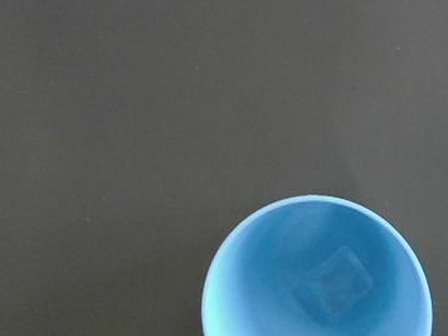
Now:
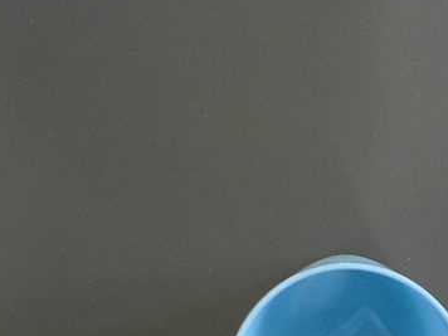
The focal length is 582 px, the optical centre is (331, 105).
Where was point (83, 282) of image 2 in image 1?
[84, 219]
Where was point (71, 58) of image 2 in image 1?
[71, 11]
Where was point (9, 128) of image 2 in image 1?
[14, 77]
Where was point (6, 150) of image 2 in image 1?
[12, 97]
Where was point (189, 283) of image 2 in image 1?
[181, 222]
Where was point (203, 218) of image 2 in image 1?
[194, 162]
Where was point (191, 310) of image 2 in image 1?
[183, 246]
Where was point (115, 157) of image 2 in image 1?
[112, 105]
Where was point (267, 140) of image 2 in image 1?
[254, 90]
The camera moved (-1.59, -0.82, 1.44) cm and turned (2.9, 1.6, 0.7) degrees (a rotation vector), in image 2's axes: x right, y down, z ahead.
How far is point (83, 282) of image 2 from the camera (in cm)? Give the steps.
Match in image 1: (84, 219)
Lens distortion: small
Without the rotation = (84, 219) rotated by (-2.9, -1.6, -0.7) degrees = (63, 255)
Parallax in y = 255 - 282 = -27 px
Pixels from centre = 255 - 105 = 150 px
Depth = (focal length × move down - pixels from centre × move ahead) / parallax = (582 × (-0.82) - 150 × 1.44) / (-27) = (-477.24 - 216) / (-27) = -693.24 / (-27) = 25.7 cm
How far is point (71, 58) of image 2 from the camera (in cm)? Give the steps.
Match in image 1: (71, 11)
Lens distortion: small
Without the rotation = (71, 11) rotated by (-2.9, -1.6, -0.7) degrees = (52, 43)
Parallax in x = 52 - 71 = -19 px
Pixels from centre = 52 - 331 = -279 px
Depth = (focal length × move right - pixels from centre × move ahead) / parallax = (582 × (-1.59) - (-279) × 1.44) / (-19) = (-925.38 - (-401.76)) / (-19) = -523.62 / (-19) = 27.6 cm
